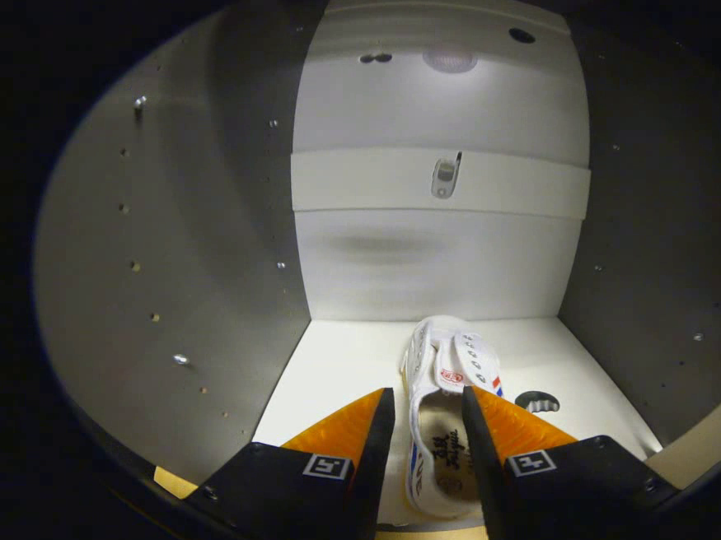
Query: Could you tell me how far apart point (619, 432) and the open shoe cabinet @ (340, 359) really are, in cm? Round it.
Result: Estimated: 28 centimeters.
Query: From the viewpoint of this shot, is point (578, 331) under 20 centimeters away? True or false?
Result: False
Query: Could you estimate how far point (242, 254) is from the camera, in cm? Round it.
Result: Roughly 20 centimeters from the viewpoint.
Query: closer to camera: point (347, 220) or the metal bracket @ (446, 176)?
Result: Looks like the metal bracket @ (446, 176).
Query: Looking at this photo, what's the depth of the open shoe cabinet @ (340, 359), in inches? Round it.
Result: Close to 11 inches.
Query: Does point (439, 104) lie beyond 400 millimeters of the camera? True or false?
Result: False
